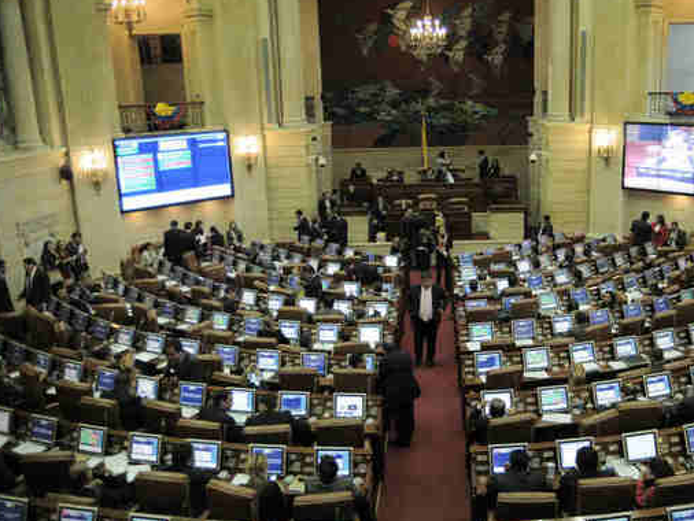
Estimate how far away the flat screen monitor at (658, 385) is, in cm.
806.0
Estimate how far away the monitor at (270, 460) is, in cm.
656.0
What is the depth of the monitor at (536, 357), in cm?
897.1
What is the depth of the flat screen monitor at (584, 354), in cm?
1027.7
